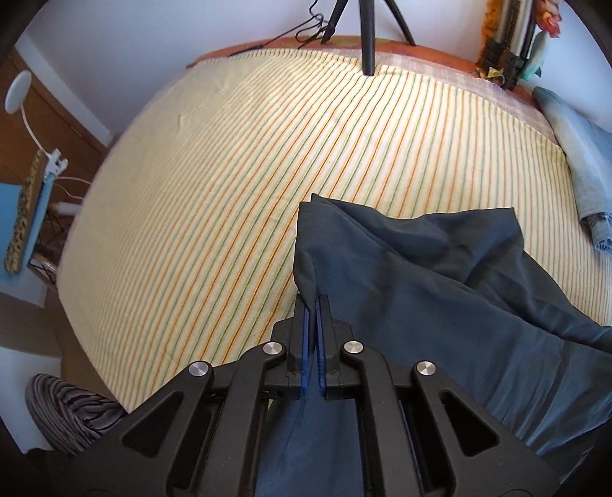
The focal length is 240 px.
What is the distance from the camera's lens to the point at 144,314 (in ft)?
0.61

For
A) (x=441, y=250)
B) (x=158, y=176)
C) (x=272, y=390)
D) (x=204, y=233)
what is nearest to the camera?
(x=272, y=390)

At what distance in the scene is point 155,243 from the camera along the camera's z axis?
0.695ft

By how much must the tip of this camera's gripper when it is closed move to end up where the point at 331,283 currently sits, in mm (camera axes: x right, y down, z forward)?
(14, -11, 11)

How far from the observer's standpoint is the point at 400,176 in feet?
0.60

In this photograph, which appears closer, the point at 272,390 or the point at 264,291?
the point at 272,390

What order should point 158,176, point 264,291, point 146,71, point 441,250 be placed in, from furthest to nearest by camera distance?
point 146,71 → point 158,176 → point 264,291 → point 441,250

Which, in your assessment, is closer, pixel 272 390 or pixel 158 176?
pixel 272 390

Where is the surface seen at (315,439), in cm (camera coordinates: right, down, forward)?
(0.6, 13.8, 12.0)

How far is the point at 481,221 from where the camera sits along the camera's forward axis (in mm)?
142

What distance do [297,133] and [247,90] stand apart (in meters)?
0.13

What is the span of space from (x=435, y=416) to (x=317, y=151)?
21.1 centimetres

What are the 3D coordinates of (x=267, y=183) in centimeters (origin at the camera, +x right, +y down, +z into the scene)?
(-3.5, -5.2, 20.5)

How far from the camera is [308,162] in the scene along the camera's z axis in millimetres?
204

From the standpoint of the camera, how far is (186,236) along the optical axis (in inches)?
8.08

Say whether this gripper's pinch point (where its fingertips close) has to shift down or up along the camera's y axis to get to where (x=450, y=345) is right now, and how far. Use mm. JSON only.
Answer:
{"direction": "down", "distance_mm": 32}

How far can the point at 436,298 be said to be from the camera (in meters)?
0.13

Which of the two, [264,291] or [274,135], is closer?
[264,291]

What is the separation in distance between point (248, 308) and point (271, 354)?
106 millimetres

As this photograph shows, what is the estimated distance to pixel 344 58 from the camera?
0.26 m

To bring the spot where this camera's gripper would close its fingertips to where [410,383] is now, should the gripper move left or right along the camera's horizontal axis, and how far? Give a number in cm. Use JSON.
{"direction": "right", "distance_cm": 3.3}

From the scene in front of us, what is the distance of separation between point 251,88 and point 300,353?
322 mm

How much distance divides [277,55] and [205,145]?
0.21 metres

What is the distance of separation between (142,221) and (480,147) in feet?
1.25

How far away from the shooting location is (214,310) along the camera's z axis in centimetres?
17.6

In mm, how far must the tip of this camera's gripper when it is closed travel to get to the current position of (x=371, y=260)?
52

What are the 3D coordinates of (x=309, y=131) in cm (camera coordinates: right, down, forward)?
(0.2, -11.0, 21.6)
